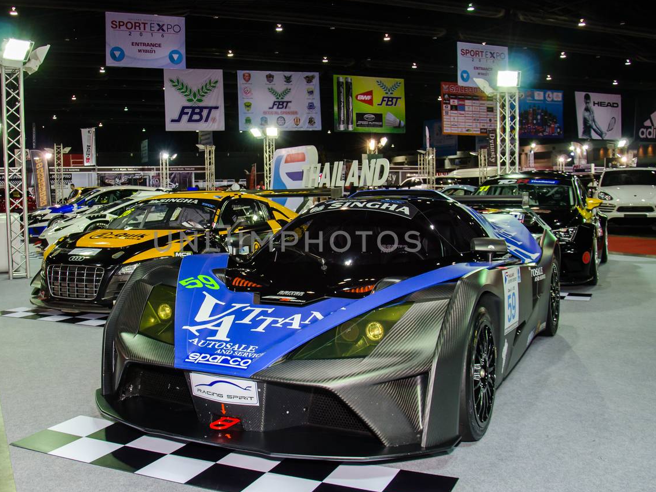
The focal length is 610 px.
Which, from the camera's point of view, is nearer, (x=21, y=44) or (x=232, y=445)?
(x=232, y=445)

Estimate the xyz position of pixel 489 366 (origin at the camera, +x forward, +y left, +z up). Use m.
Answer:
(3.13, -0.80, -0.60)

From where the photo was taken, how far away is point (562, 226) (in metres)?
7.34

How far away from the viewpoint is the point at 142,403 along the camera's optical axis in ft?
8.97

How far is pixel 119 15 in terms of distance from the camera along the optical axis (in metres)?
12.2

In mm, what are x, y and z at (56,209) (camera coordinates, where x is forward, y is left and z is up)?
(13273, 6041, 819)

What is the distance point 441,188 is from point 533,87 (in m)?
18.5

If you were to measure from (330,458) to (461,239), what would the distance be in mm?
2113

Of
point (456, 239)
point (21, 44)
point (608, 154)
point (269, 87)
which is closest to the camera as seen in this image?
point (456, 239)

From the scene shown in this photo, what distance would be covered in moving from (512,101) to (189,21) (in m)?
11.9

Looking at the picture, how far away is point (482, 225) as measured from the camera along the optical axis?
4.25 meters

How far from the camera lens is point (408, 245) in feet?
12.0

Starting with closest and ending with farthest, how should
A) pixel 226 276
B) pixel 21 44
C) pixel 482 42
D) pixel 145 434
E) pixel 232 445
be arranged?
pixel 232 445
pixel 145 434
pixel 226 276
pixel 21 44
pixel 482 42

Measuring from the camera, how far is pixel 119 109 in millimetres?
34677

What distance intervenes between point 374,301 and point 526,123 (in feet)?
68.2

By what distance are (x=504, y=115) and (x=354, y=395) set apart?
11.7 metres

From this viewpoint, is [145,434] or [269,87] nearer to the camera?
[145,434]

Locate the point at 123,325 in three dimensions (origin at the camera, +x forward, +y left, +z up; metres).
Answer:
(2.99, 1.02, -0.39)

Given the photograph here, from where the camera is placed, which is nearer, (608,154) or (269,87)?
(269,87)

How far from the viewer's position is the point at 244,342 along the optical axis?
2656 millimetres

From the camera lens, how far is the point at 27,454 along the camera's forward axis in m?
2.84

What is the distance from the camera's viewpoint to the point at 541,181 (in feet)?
29.0

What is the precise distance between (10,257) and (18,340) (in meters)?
4.34
